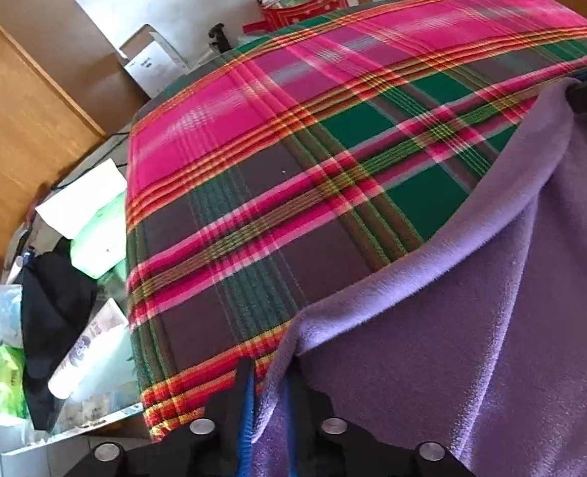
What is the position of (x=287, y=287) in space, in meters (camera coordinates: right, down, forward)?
(-0.003, 0.023, 0.148)

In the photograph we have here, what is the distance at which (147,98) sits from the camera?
3.301 ft

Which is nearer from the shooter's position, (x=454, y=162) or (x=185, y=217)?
(x=454, y=162)

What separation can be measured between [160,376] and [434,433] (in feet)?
0.434

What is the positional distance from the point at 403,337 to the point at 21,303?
0.583m

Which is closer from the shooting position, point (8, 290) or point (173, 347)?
point (173, 347)

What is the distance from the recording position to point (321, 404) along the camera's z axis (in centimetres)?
8.4

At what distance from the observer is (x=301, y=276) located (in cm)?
14.8

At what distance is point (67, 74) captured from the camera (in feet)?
1.861

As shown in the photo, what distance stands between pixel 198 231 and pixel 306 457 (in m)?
0.145

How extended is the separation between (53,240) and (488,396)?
27.03 inches

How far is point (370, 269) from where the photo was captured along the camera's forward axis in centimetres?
14.0

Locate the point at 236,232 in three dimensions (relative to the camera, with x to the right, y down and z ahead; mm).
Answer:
(-32, -3, 174)

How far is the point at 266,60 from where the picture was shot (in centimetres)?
28.0

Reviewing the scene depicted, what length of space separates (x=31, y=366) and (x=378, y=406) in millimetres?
465

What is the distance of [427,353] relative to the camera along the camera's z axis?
10.7cm

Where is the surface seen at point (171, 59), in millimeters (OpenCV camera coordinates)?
(-417, -664, 933)

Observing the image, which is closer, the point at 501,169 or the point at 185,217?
the point at 501,169

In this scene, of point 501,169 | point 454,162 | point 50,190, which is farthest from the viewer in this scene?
point 50,190

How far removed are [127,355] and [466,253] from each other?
0.347 m

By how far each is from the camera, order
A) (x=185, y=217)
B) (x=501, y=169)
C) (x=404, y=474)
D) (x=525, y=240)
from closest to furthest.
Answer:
(x=404, y=474) → (x=525, y=240) → (x=501, y=169) → (x=185, y=217)

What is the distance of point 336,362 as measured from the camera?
0.114 meters

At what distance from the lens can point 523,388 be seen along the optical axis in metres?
0.091
